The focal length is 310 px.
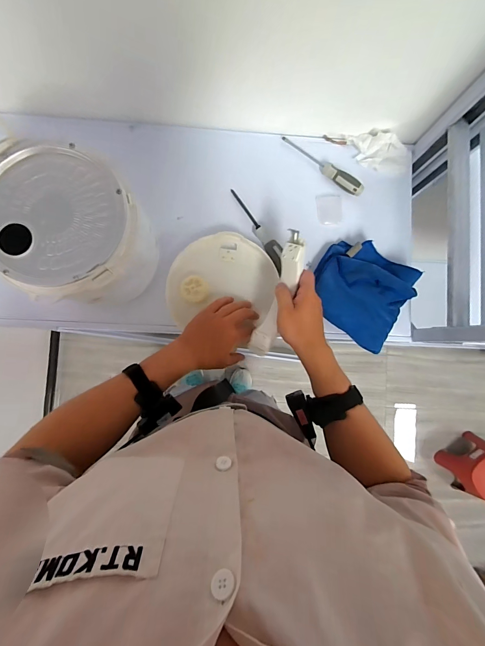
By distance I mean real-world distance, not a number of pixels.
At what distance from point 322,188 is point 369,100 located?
0.169m

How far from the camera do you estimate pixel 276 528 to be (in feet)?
0.750

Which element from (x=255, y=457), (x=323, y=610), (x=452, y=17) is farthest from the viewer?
(x=452, y=17)

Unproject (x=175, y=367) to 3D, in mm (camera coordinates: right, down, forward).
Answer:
(-104, 69, 476)

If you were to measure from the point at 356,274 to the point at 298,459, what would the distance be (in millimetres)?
361

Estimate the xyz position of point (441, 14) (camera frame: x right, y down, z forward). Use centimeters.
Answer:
(28.8, -44.7, 44.4)

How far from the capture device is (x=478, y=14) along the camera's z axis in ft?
1.384

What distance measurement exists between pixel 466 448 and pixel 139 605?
1.839 metres

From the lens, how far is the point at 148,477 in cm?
26.6

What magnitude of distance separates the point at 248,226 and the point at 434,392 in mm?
1540

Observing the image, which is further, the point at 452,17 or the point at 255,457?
the point at 452,17

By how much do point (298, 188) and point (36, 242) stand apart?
462mm

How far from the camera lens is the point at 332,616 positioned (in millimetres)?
189

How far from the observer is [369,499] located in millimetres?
261

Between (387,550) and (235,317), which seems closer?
(387,550)

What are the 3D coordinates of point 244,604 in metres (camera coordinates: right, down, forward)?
(0.001, 0.166, 0.181)

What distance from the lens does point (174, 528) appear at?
0.220m

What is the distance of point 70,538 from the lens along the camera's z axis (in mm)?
219

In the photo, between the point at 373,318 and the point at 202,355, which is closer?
the point at 202,355

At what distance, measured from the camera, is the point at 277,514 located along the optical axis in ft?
0.795

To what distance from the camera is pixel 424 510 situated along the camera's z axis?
1.148 ft

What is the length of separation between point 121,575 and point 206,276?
46.0cm

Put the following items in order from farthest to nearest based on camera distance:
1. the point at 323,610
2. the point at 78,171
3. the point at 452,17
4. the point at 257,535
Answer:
the point at 452,17 > the point at 78,171 > the point at 257,535 > the point at 323,610
